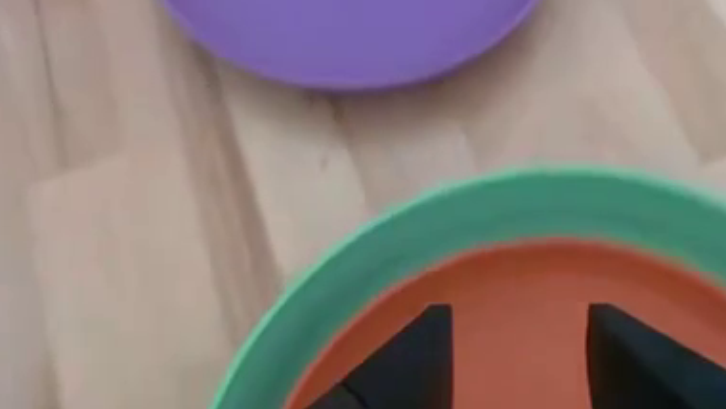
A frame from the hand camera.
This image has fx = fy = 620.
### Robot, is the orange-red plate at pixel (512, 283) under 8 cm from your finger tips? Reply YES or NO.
NO

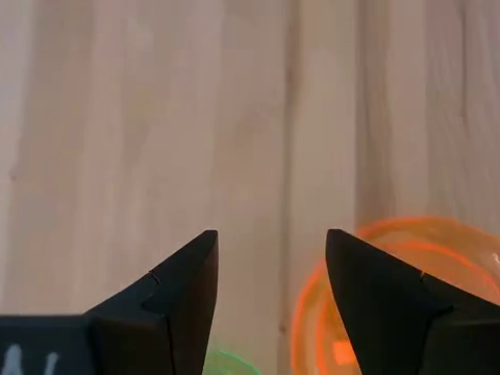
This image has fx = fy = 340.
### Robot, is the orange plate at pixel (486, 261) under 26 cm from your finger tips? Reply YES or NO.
YES

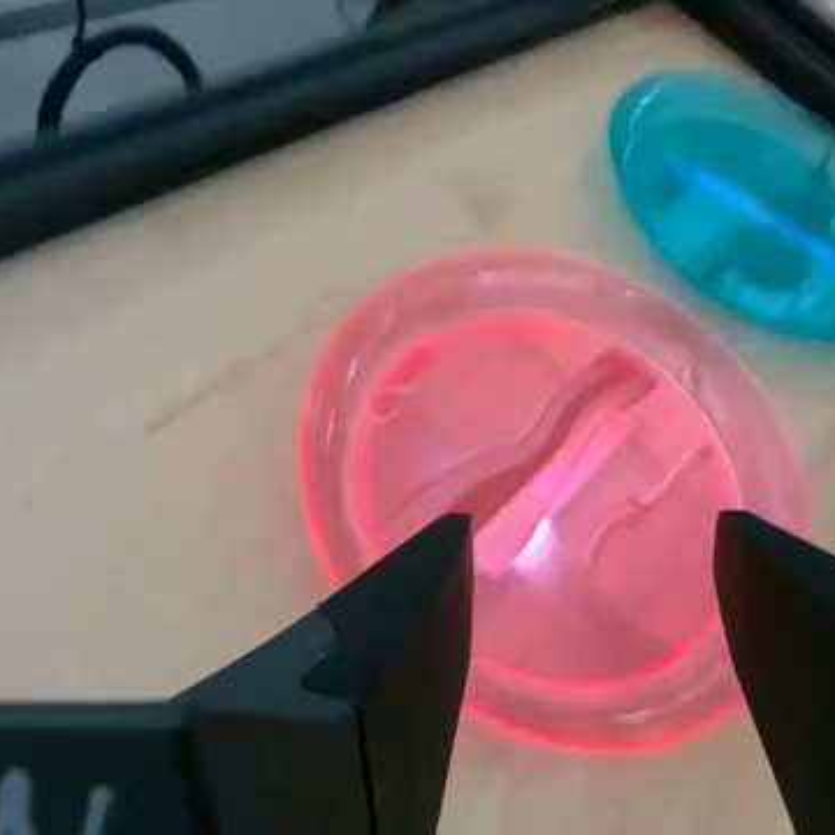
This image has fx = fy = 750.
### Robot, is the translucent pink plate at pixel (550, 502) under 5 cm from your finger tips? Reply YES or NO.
NO

